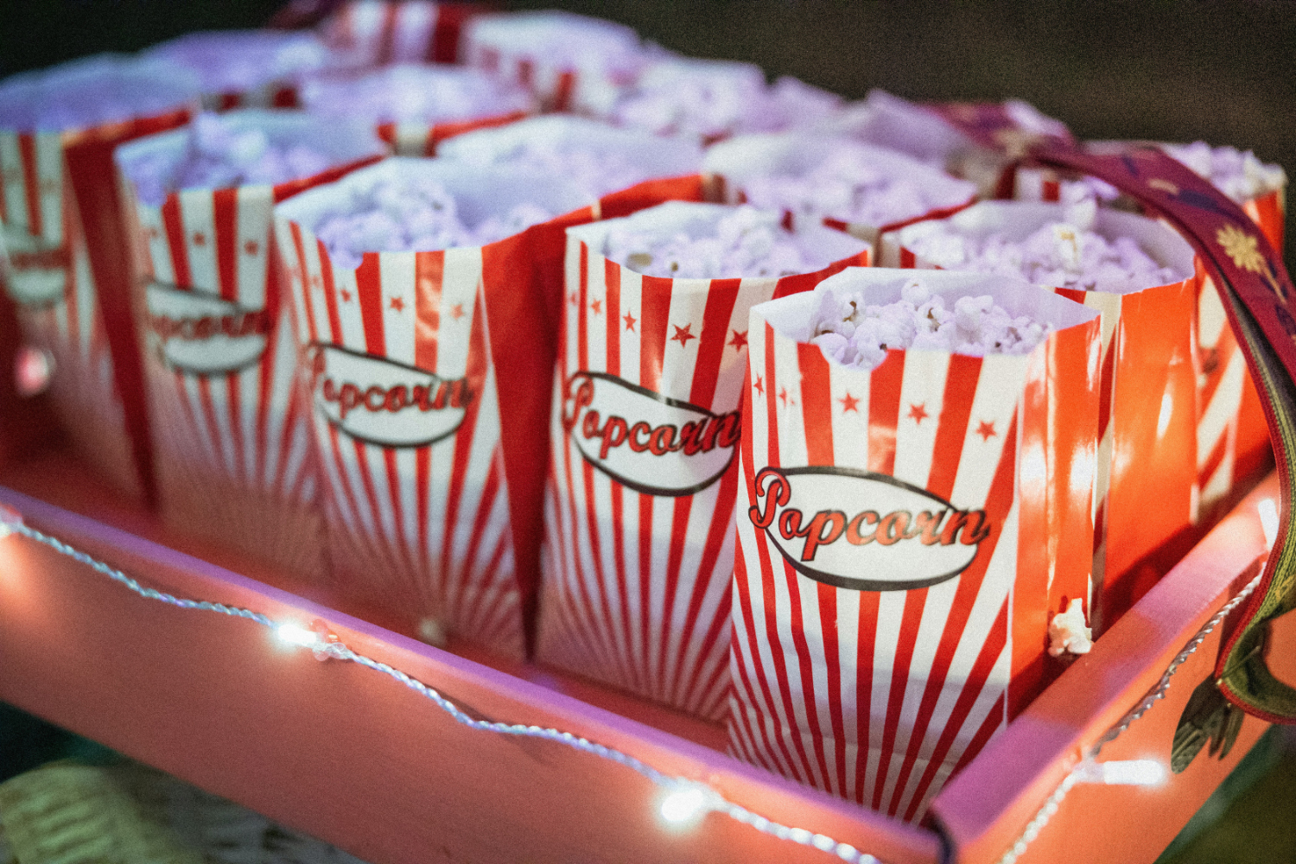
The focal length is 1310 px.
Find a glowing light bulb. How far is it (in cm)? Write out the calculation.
Position in the image: (1122, 772)
Endpoints: (1076, 772), (1166, 775)
Size in the image = √((1166 - 1076)² + (775 - 772)²) = 90 px
Real size ≈ 3.1 cm
Distance = focal length · real size / size in the image = 1310 · 3.1 / 90 = 45.1 cm
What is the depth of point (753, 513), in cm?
47.9
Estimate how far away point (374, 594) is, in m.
0.649
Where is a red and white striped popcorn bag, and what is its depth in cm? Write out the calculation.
Position in the image: (904, 540)
Endpoints: (841, 793), (974, 276)
Size in the image = √((974 - 841)² + (793 - 276)²) = 534 px
Real size ≈ 18.8 cm
Distance = focal length · real size / size in the image = 1310 · 18.8 / 534 = 46.1 cm
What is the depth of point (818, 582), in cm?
46.7
